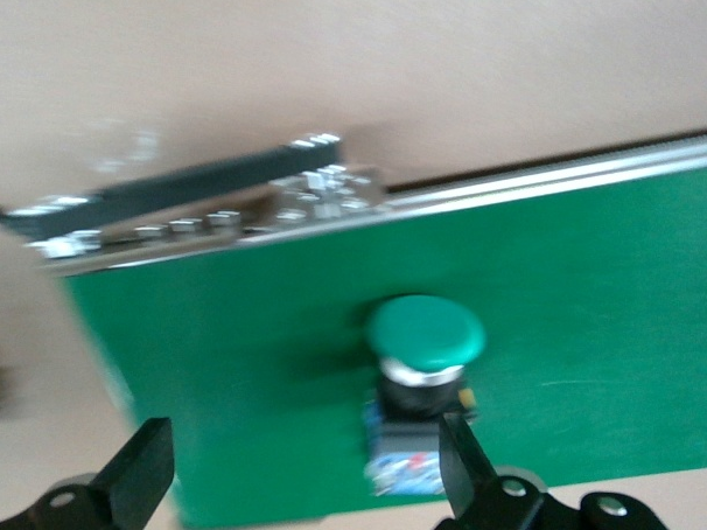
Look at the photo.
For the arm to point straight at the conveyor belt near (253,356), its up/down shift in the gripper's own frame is 1.8 cm up.
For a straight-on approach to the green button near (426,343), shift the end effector 4.3 cm to the right and 2.9 cm up.
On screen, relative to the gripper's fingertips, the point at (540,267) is higher.
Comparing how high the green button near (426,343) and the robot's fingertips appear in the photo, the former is higher.
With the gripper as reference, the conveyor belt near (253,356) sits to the left.
